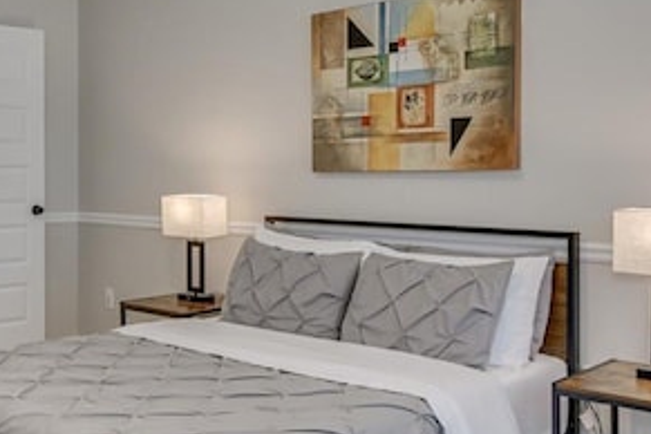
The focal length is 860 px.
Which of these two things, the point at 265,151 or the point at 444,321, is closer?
the point at 444,321

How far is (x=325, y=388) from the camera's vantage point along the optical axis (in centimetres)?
286

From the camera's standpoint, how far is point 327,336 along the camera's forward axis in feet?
12.0

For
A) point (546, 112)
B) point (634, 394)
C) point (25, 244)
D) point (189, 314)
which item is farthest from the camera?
point (25, 244)

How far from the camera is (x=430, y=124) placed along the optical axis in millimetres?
3975

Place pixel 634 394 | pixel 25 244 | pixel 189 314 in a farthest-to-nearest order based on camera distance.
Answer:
pixel 25 244 > pixel 189 314 > pixel 634 394

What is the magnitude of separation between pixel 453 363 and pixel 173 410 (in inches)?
45.7

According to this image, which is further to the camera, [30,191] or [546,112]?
[30,191]

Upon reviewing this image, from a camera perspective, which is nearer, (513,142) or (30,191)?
(513,142)

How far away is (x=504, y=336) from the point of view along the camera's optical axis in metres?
3.35

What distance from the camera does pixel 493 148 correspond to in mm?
3796

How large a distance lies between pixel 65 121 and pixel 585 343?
360 centimetres

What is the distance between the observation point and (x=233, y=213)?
4855mm

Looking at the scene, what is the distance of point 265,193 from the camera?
185 inches

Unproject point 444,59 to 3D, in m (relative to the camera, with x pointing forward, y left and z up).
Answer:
(3.90, -0.52, 0.70)

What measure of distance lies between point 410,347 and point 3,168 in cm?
298

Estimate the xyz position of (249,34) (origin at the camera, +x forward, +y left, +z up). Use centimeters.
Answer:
(471, 42, 101)

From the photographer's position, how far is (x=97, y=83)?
5582 mm

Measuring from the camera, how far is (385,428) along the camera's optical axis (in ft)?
8.40

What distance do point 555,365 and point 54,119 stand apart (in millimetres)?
3603

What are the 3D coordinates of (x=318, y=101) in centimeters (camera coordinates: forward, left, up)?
(437, 4, 59)

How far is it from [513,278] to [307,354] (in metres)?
0.84

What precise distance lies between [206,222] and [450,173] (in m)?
1.35
